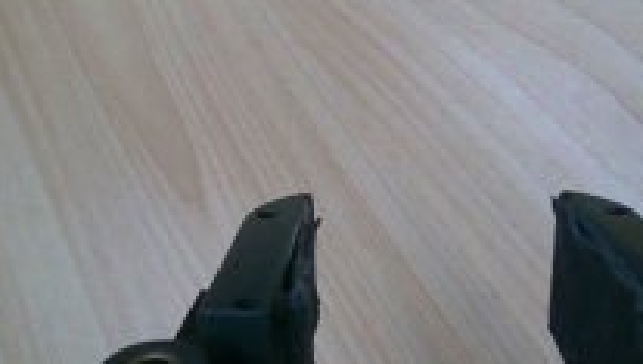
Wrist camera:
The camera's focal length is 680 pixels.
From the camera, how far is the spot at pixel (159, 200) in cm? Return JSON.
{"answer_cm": 19.5}
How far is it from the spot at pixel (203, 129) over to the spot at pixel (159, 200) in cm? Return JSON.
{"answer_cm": 2.5}
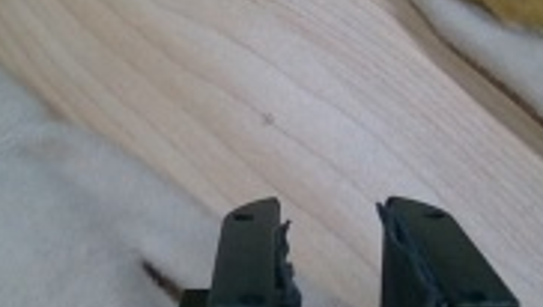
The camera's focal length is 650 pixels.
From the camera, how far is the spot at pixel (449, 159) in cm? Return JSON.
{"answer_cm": 18.2}
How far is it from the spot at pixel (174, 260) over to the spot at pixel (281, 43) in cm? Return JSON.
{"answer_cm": 8.2}
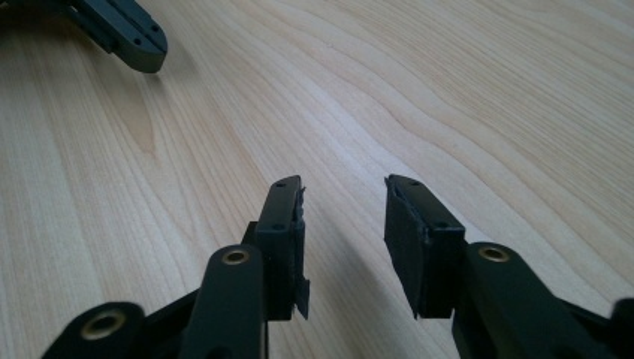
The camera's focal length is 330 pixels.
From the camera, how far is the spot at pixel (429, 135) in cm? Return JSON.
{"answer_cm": 15.3}
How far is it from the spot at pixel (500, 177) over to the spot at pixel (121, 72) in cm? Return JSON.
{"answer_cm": 20.3}
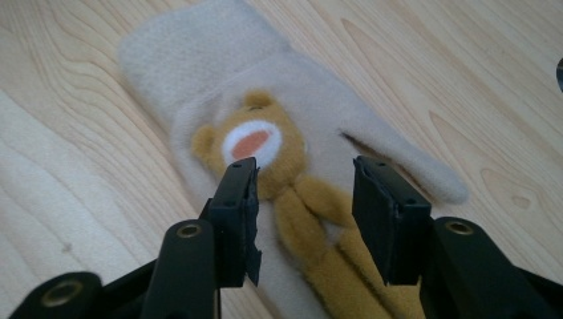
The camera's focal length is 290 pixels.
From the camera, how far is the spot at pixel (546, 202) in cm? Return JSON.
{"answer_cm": 14.7}
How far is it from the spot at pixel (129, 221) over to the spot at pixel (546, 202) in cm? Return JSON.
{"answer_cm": 20.4}
